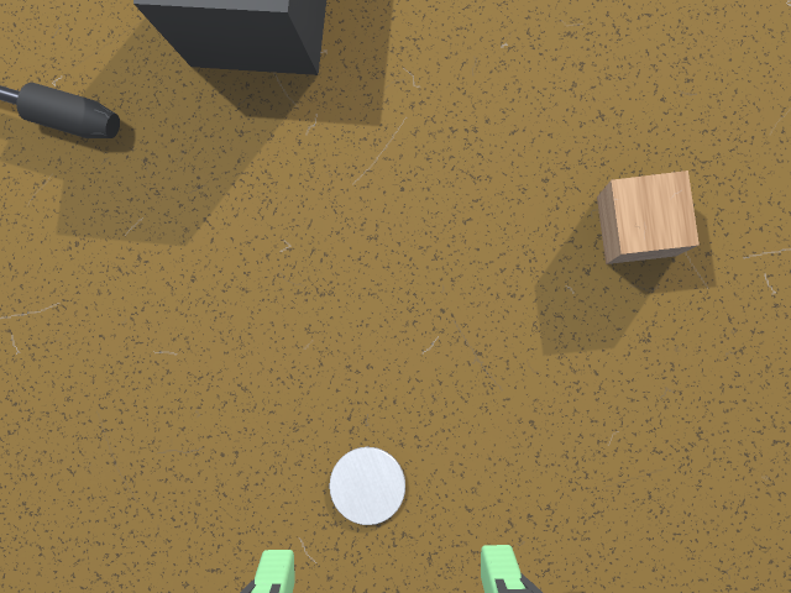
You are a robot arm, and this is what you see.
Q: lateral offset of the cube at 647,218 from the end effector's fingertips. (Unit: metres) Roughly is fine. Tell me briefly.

My estimate is 0.06 metres to the right.

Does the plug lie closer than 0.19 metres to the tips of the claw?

yep

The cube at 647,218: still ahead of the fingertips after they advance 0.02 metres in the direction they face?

yep

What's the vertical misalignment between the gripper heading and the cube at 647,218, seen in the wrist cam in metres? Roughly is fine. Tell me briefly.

Target offset 0.07 metres up.

